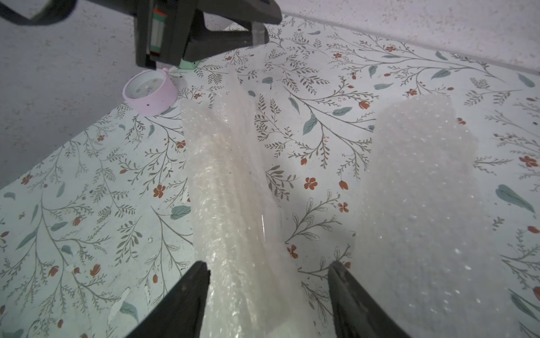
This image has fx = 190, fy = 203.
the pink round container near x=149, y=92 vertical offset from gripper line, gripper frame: 1.8 inches up
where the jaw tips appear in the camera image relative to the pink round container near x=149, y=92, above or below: below
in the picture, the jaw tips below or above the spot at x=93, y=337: above
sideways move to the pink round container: 8.7 inches left
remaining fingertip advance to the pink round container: 11.9 inches
